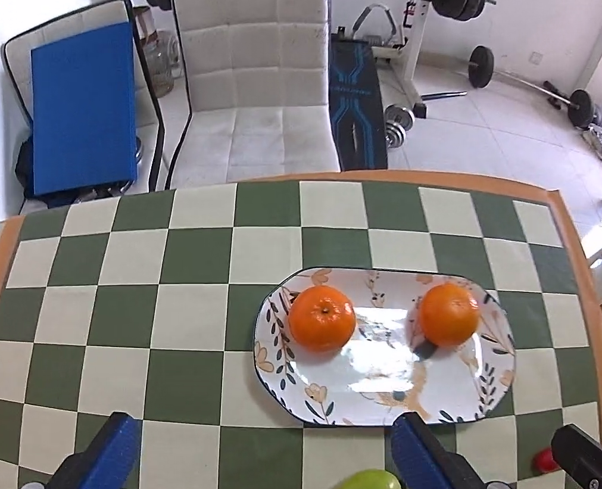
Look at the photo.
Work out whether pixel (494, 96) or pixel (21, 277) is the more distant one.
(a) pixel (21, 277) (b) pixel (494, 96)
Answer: b
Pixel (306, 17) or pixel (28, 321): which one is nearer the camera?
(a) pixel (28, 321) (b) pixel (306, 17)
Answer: a
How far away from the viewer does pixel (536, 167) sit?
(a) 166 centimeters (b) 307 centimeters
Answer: a
